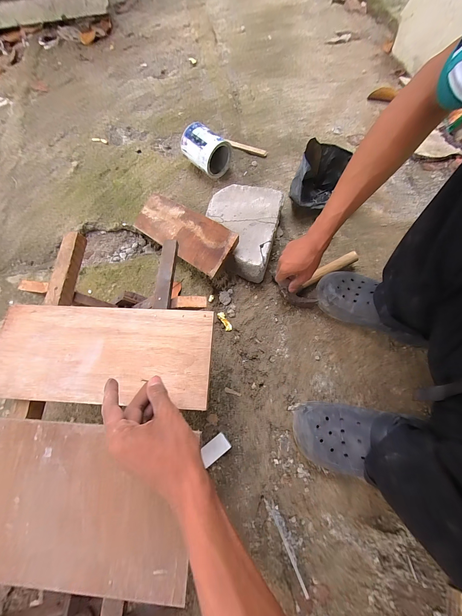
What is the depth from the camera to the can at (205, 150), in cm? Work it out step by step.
Edge pixels: (182, 135), (229, 166)
Actual size across the view ≈ 18.1 cm
Size in the image = √((229 - 182)² + (166 - 135)²) = 56 px
Focal length ≈ 240 px
Distance from the camera = focal length × actual size / size in the image = 240 × 18.1 / 56 = 77.6 cm
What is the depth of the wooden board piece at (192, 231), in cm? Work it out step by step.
Edge pixels: (143, 205), (225, 257)
Actual size across the view ≈ 26.0 cm
Size in the image = √((225 - 143)² + (257 - 205)²) = 97 px
Distance from the camera = focal length × actual size / size in the image = 240 × 26.0 / 97 = 64.3 cm
